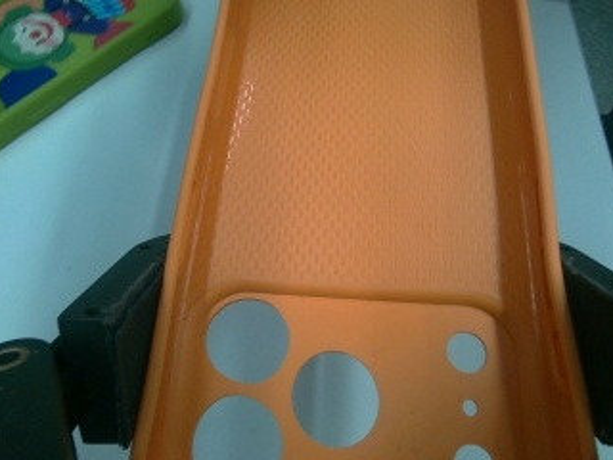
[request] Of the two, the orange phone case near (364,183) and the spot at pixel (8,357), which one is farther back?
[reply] The orange phone case near (364,183)
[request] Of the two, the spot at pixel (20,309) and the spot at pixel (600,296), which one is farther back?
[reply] The spot at pixel (20,309)
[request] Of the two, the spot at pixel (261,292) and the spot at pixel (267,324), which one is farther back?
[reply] The spot at pixel (267,324)
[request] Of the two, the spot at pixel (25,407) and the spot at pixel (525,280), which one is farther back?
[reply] The spot at pixel (525,280)
